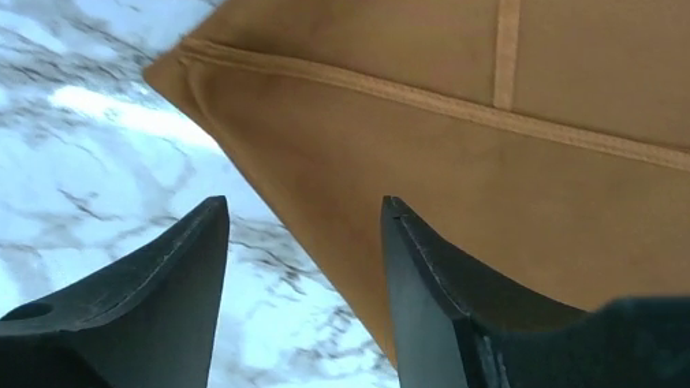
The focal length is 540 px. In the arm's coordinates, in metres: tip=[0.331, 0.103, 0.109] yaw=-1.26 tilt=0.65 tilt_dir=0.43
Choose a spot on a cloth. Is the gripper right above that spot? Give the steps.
Cloth: at (502, 36)
Spot straight below the gripper: (329, 139)
Gap right in the image ~ 0.070 m
Gap up in the image ~ 0.043 m
Image right, in the arm's axes = (cos(yaw), sin(yaw)) = (cos(-1.26), sin(-1.26)) = (0.306, -0.952)
Image up, in the arm's axes = (-sin(yaw), cos(yaw)) = (0.952, 0.306)
Move = gap right * image right + gap up * image up = 0.070 * (0.306, -0.952) + 0.043 * (0.952, 0.306) = (0.062, -0.053) m
Goal = tip + move = (0.331, 0.103) + (0.062, -0.053) = (0.393, 0.050) m
Length of the move = sqrt(0.062**2 + (-0.053)**2) = 0.082 m
Lined up (within 0.02 m)? 0.082 >= 0.02, so no
